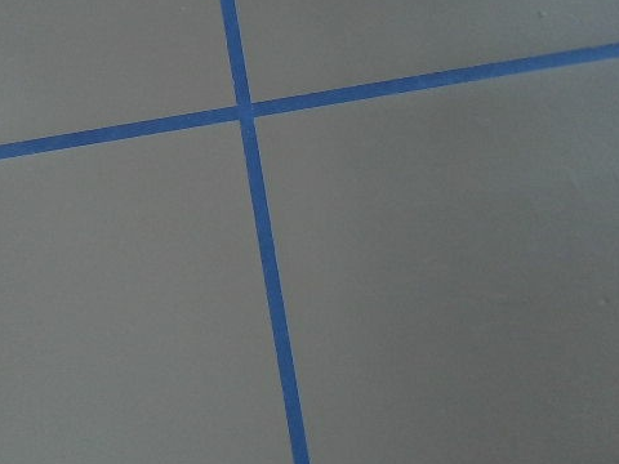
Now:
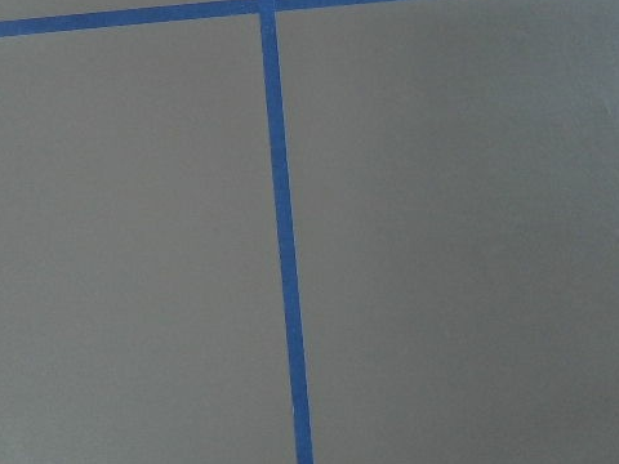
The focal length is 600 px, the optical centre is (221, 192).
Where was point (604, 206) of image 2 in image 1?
[583, 278]
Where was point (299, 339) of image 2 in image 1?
[301, 427]
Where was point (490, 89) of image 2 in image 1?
[461, 174]
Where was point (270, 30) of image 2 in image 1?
[250, 134]
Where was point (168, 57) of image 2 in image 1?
[158, 166]
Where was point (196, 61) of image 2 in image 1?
[184, 168]
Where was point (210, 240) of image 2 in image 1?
[209, 336]
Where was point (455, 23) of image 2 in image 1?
[422, 116]
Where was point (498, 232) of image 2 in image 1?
[483, 310]
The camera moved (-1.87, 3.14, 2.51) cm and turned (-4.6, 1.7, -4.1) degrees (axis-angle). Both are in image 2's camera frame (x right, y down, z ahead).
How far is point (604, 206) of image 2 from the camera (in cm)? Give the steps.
Same point in image 1: (583, 278)
Lens distortion: small
Without the rotation = (583, 278) rotated by (4.6, -1.7, 4.1) degrees = (551, 253)
Disparity in x = 551 - 604 = -53 px
Pixels from centre = 551 - 221 = 330 px
Depth = (focal length · move right - pixels from centre · move ahead) / disparity = (600 · (-1.87) - 330 · 2.51) / (-53) = (-1122 - 828.3) / (-53) = -1950.3 / (-53) = 36.8 cm
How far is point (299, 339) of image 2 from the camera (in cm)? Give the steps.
Same point in image 1: (301, 427)
Lens distortion: small
Without the rotation = (301, 427) rotated by (4.6, -1.7, 4.1) degrees = (266, 377)
Disparity in y = 377 - 339 = 38 px
Pixels from centre = 377 - 192 = 185 px
Depth = (focal length · move down - pixels from centre · move ahead) / disparity = (600 · 3.14 - 185 · 2.51) / 38 = (1884 - 464.35) / 38 = 1419.65 / 38 = 37.4 cm
